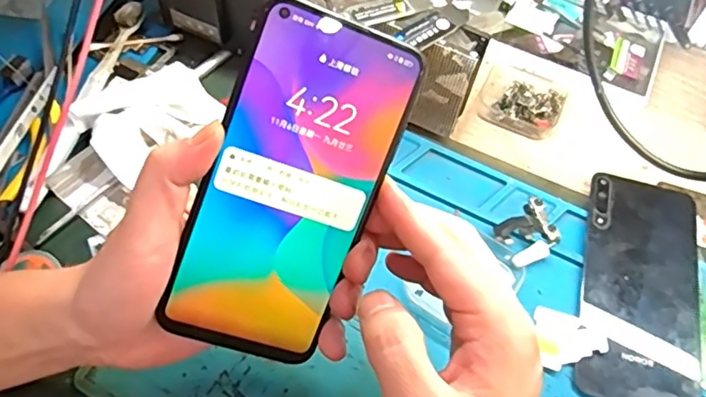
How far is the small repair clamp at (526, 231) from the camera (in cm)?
38.1
